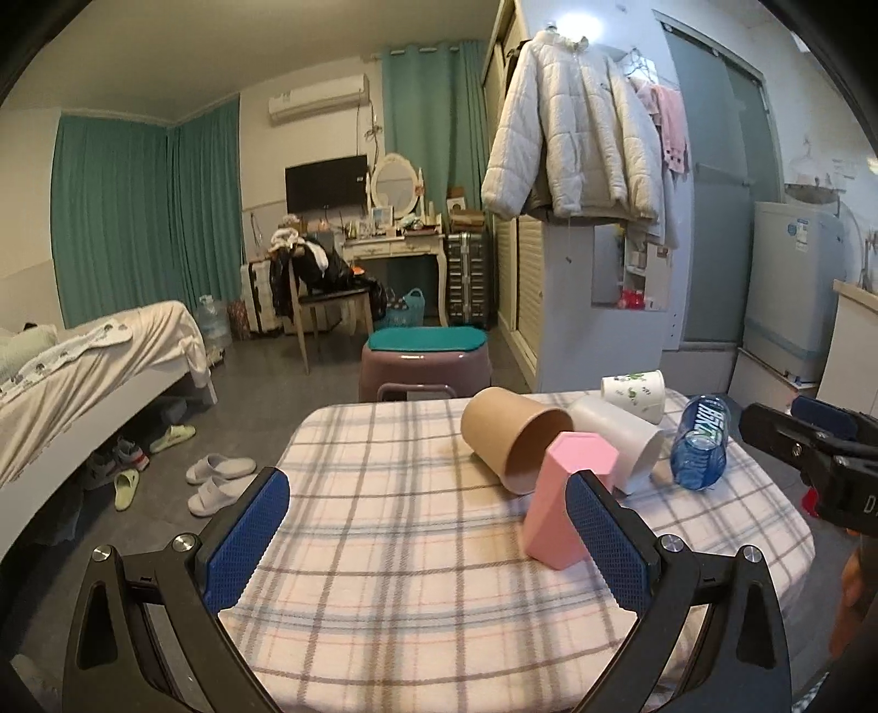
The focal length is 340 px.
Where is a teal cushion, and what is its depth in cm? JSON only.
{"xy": [394, 338], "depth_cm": 88.8}
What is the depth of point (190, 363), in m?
1.349
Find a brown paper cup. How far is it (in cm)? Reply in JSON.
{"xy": [510, 431], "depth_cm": 27.5}
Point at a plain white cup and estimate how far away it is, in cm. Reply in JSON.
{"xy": [638, 441], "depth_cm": 25.3}
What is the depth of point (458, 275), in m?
2.280
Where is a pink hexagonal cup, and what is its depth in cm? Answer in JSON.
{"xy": [553, 541], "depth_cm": 21.1}
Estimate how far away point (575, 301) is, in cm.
119.5
